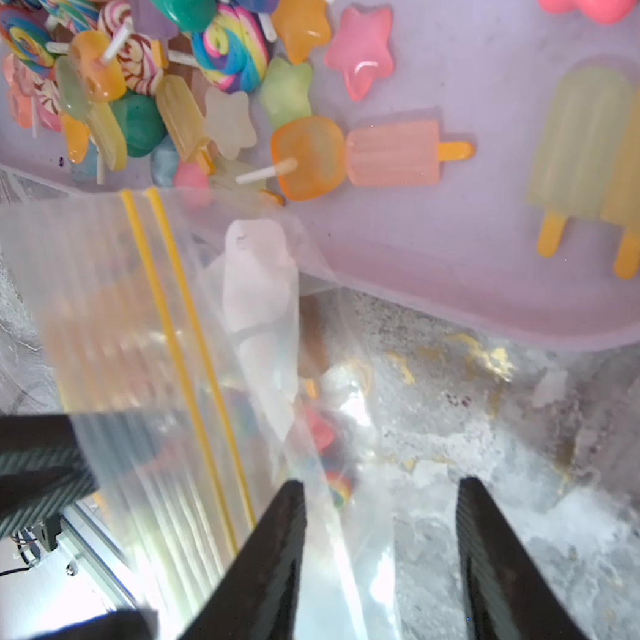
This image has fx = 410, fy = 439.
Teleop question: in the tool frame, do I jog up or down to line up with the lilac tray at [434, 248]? Up.
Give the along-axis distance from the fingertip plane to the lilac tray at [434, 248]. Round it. 0.04 meters.
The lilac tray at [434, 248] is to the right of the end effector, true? Yes.
